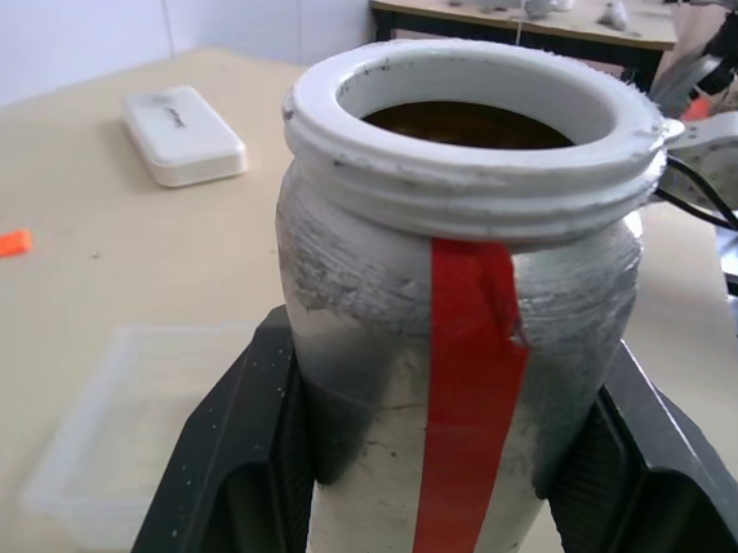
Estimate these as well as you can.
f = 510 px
Question: Need the camera-distance difference: pixel (708, 347) minus pixel (292, 428).
Answer: 25.0 cm

Question: depth from camera for pixel (440, 264)
Answer: 5.2 cm

Question: Distance of pixel (458, 65) from the lens?
Answer: 6.5 cm

